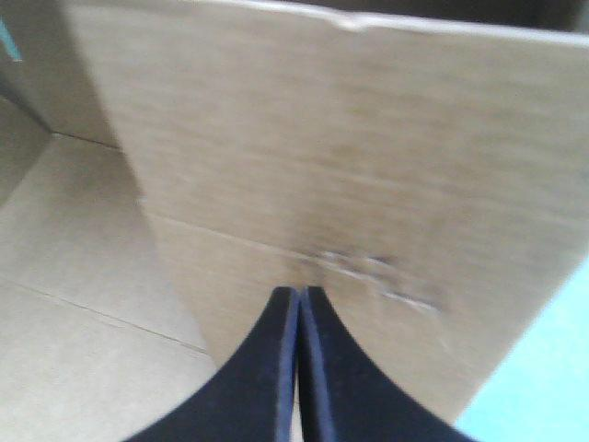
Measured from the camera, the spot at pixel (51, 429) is 25 cm away.
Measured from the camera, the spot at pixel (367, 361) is 8 cm away.
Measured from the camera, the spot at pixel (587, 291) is 23 cm away.
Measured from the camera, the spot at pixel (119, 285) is 29 cm away.
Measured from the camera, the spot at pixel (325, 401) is 7 cm away.
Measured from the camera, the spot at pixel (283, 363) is 8 cm away.
